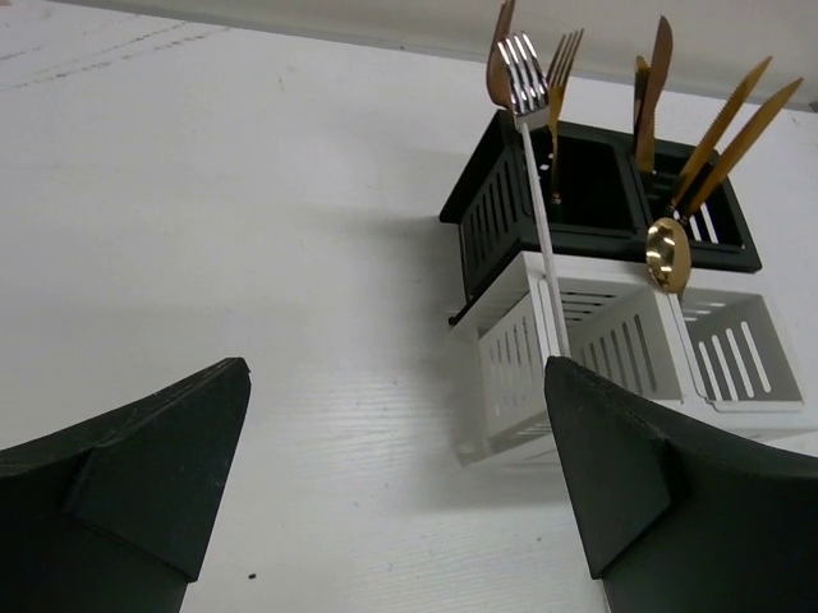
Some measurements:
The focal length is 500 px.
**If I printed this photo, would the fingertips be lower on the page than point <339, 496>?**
no

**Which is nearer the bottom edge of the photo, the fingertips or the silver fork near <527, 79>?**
the fingertips

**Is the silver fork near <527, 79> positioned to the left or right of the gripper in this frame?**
right

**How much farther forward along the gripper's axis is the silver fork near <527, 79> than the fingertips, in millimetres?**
224

